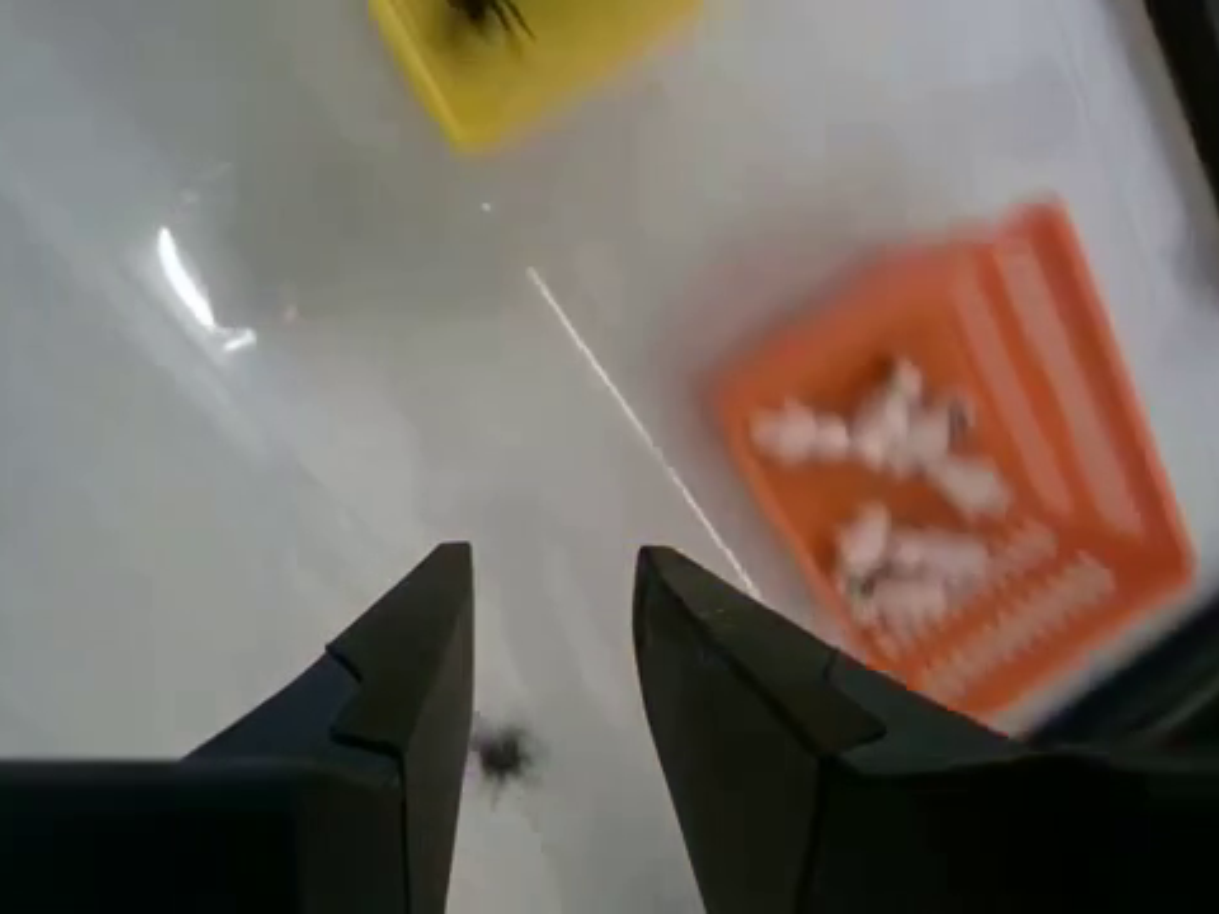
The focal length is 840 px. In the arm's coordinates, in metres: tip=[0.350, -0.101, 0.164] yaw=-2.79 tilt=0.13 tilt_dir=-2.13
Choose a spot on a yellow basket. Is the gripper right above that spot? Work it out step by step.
Yellow basket: pixel (486, 105)
Spot straight below the gripper: (474, 366)
Offset right in the image ≈ -0.001 m
Offset up in the image ≈ 0.073 m
Image right, in the arm's axes = (cos(yaw), sin(yaw)) = (cos(-2.79), sin(-2.79)) = (-0.939, -0.344)
Image up, in the arm's axes = (-sin(yaw), cos(yaw)) = (0.344, -0.939)
Move = offset right × image right + offset up × image up = -0.001 × (-0.939, -0.344) + 0.073 × (0.344, -0.939) = (0.026, -0.068) m
Target = tip + move = (0.350, -0.101) + (0.026, -0.068) = (0.376, -0.169) m
Length of the move = √(0.026² + (-0.068)²) = 0.073 m
Lined up (within 0.02 m)? 0.073 ≥ 0.02, so no
